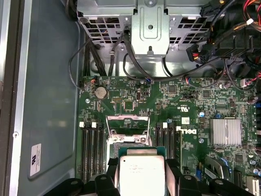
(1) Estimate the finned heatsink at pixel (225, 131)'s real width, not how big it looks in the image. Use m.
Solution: 0.046 metres
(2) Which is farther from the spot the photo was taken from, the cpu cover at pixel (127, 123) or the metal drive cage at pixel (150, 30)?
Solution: The cpu cover
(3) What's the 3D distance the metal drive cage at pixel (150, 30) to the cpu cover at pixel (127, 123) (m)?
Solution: 0.149 metres
